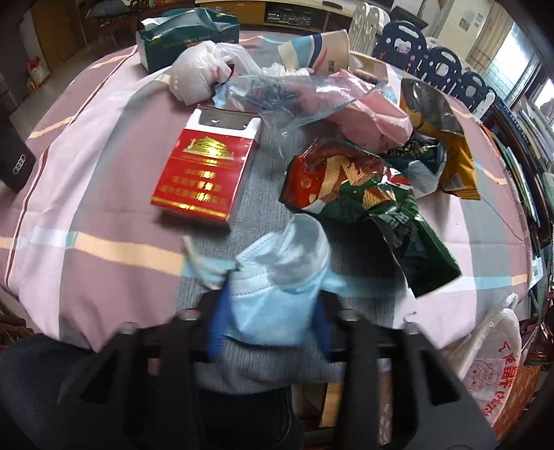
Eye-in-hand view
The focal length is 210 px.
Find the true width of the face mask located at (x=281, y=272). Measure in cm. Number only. 5.1
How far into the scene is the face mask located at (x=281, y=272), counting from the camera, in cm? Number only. 11.0
